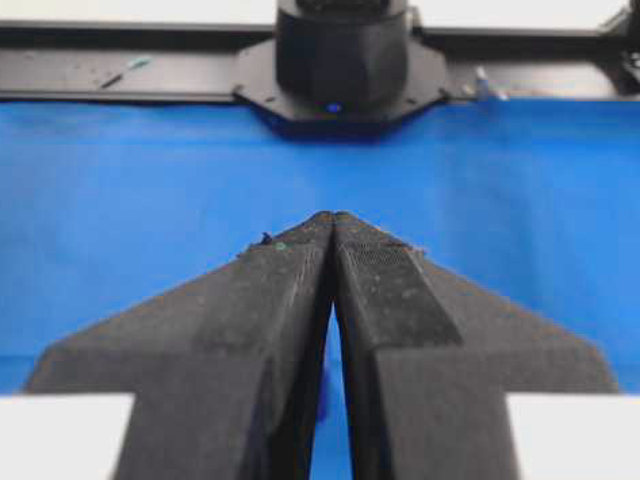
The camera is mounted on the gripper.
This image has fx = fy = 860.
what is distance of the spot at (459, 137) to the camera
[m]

0.760 meters

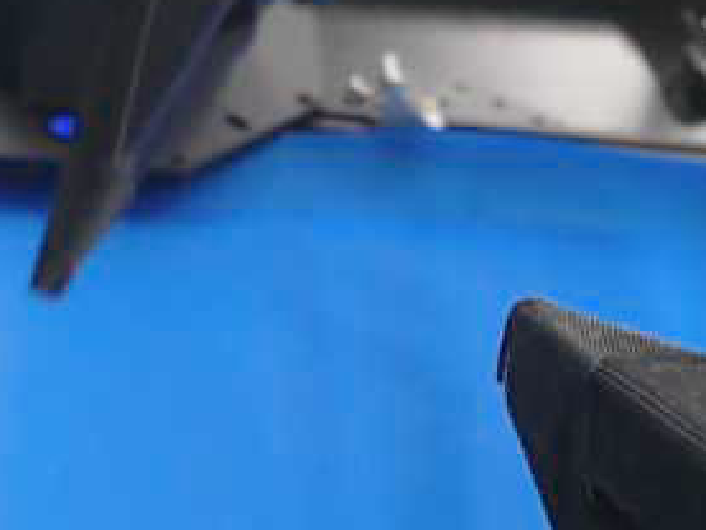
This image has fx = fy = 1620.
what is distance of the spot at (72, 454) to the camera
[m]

0.539 meters

